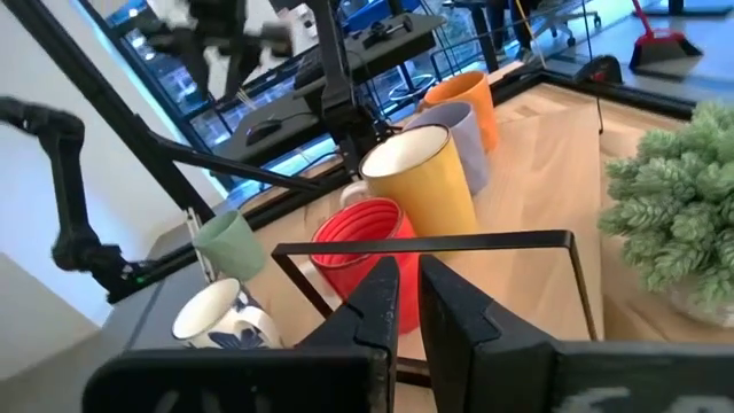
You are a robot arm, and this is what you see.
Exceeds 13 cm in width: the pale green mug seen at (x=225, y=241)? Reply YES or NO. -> NO
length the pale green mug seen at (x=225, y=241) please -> That's around 12.0 cm.
